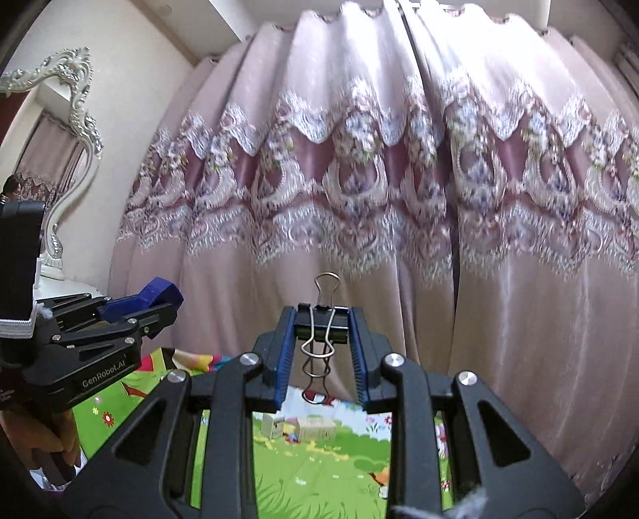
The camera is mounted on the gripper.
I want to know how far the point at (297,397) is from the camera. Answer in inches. 26.0
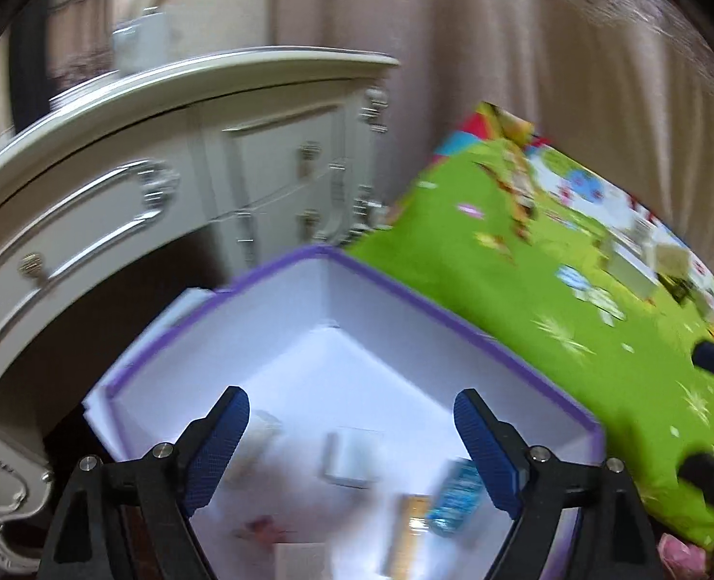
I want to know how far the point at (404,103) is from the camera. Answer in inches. 23.2
